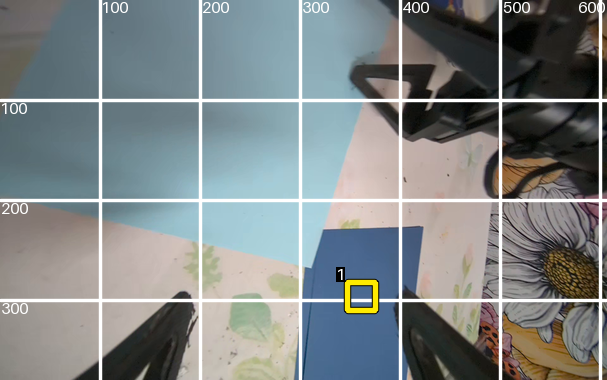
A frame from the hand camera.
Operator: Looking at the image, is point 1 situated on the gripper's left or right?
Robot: Right.
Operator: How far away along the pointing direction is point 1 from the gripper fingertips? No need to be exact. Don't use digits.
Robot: Four inches.
